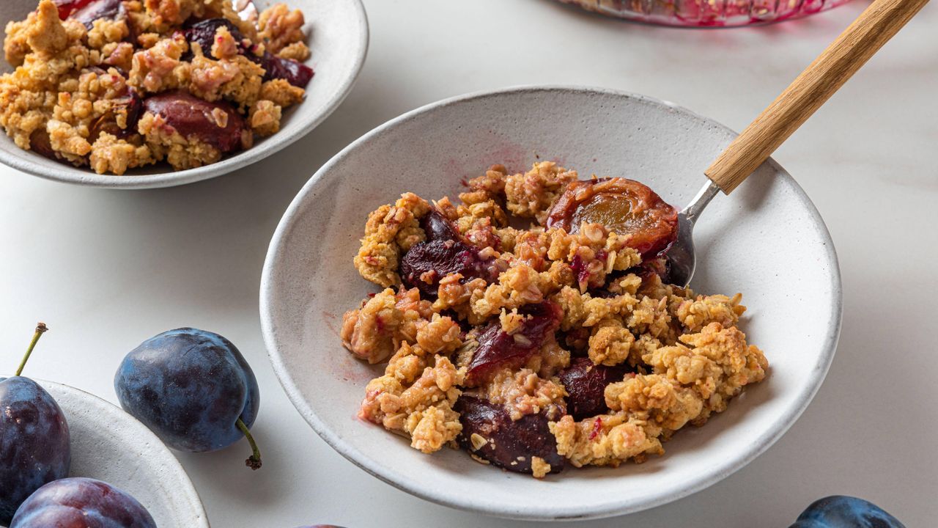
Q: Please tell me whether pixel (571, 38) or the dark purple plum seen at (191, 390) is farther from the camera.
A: Pixel (571, 38).
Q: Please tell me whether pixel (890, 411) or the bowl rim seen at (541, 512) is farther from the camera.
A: Pixel (890, 411).
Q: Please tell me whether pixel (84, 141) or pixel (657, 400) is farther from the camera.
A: Pixel (84, 141).
